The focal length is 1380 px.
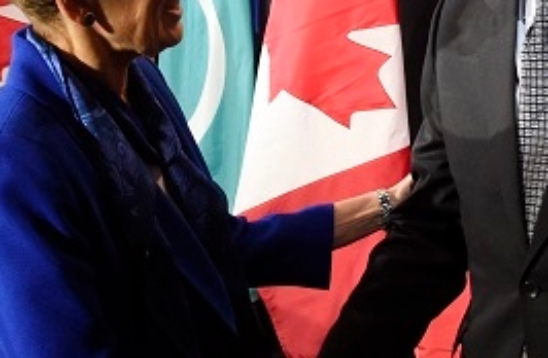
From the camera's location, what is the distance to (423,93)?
183cm

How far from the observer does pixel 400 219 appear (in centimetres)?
187

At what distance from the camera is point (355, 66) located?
11.0ft

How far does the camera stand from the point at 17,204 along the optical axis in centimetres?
141

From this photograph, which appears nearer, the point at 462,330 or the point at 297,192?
the point at 462,330

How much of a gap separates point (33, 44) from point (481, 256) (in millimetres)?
562

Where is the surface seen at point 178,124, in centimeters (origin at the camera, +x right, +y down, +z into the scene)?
(-12, -7, 176)

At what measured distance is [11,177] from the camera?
142 cm

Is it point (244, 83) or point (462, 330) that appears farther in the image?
point (244, 83)

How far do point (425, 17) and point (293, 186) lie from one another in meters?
0.80

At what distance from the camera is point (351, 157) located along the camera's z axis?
3354mm

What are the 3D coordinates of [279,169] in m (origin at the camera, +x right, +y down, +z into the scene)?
(0.01, -0.02, 3.42)

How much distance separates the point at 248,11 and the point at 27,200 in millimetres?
2542

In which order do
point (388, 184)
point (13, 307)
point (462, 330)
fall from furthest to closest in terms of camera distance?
1. point (388, 184)
2. point (462, 330)
3. point (13, 307)

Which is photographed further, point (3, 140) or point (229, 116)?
point (229, 116)

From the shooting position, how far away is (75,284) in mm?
1414

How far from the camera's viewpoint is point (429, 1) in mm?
3917

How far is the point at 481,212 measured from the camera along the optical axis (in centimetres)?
158

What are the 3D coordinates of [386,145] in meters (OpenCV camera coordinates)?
(0.27, -0.08, 3.32)

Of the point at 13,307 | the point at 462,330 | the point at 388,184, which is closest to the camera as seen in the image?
the point at 13,307

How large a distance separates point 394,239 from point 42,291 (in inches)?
24.6

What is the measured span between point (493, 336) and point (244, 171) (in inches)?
77.0

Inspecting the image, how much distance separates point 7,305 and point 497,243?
541mm
